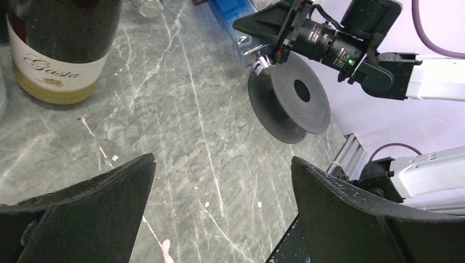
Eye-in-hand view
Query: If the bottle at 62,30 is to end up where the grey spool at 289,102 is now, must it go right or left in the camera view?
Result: right
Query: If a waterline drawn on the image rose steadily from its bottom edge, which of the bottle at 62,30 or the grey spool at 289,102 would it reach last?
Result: the bottle
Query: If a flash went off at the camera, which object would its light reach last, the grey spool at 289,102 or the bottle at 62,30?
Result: the grey spool
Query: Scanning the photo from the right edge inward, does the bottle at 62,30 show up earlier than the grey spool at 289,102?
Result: no
